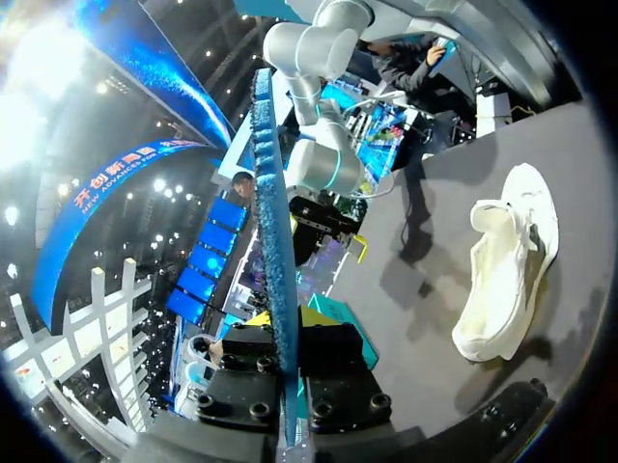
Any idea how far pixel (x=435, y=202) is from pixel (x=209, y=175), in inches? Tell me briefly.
The vector from pixel (x=435, y=202) to pixel (x=209, y=175) has a length of 240.8 inches.
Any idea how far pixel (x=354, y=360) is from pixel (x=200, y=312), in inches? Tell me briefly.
The vector from pixel (x=354, y=360) to pixel (x=200, y=312) has a length of 273.0 inches.
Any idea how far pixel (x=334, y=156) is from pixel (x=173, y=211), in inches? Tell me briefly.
The vector from pixel (x=334, y=156) to pixel (x=173, y=211) has a length of 221.7 inches.
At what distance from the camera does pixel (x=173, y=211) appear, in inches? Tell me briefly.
The distance between the lens and pixel (x=173, y=211) is 187.2 inches.
